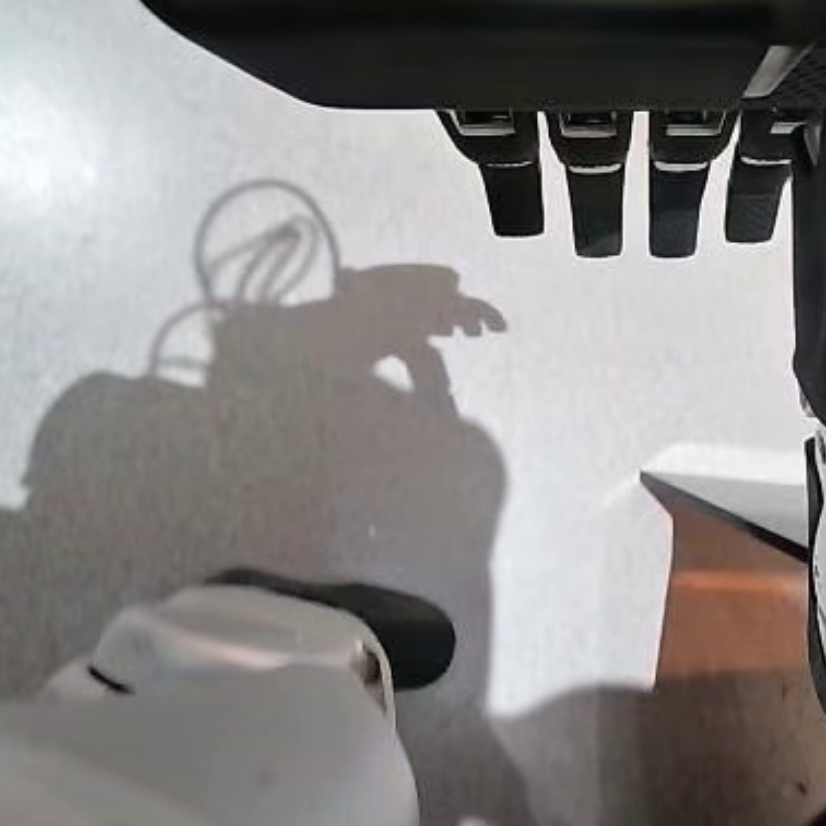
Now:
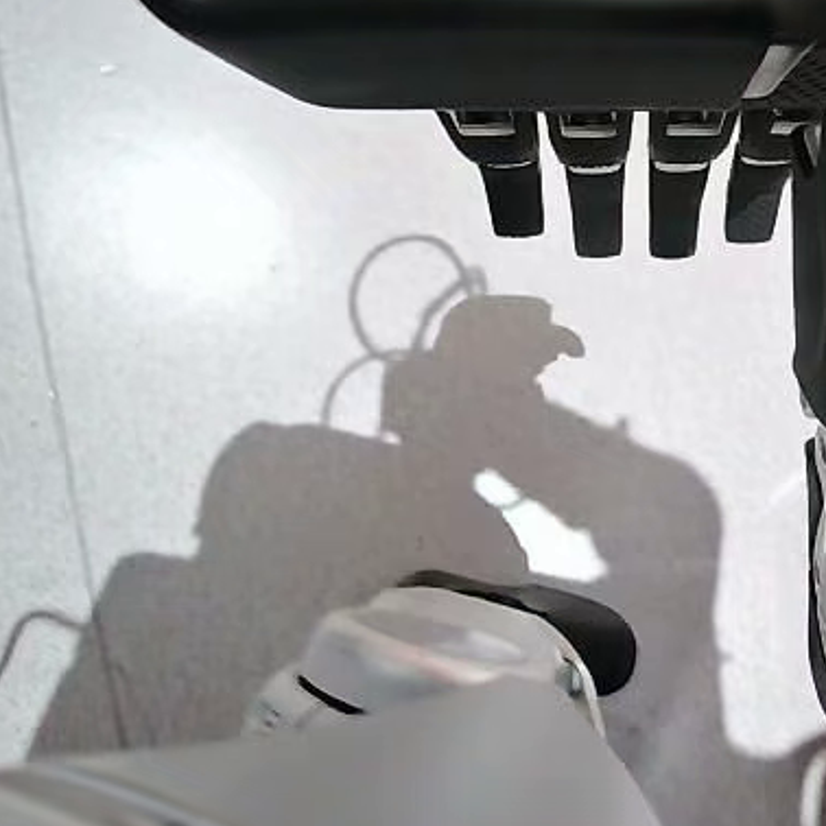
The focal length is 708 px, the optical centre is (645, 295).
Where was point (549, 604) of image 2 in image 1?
[368, 602]
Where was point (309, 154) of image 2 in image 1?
[146, 119]
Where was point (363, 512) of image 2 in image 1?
[178, 503]
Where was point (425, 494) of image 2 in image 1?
[248, 487]
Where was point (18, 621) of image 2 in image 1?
out of view
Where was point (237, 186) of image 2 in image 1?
[58, 147]
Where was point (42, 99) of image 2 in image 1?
out of view
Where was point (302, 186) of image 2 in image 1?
[136, 154]
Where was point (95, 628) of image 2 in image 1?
out of view
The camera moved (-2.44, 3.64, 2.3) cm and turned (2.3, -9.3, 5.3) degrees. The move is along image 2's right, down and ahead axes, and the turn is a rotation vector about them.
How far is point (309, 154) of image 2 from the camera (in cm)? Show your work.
Same point in image 1: (146, 119)
Lens distortion: small
Without the rotation = (146, 119) rotated by (-2.3, 9.3, -5.3) degrees = (293, 201)
Parallax in y = 201 - 154 = 47 px
Pixels from centre = 201 - 295 = -94 px
Depth = (focal length · move down - pixels from centre · move ahead) / parallax = (708 · 3.64 - (-94) · 2.3) / 47 = (2577.12 - (-216.2)) / 47 = 2793.32 / 47 = 59.4 cm
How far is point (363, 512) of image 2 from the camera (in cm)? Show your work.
Same point in image 1: (178, 503)
Lens distortion: small
Without the rotation = (178, 503) rotated by (-2.3, 9.3, -5.3) degrees = (343, 550)
Parallax in y = 550 - 512 = 38 px
Pixels from centre = 550 - 295 = 255 px
Depth = (focal length · move down - pixels from centre · move ahead) / parallax = (708 · 3.64 - 255 · 2.3) / 38 = (2577.12 - 586.5) / 38 = 1990.62 / 38 = 52.4 cm
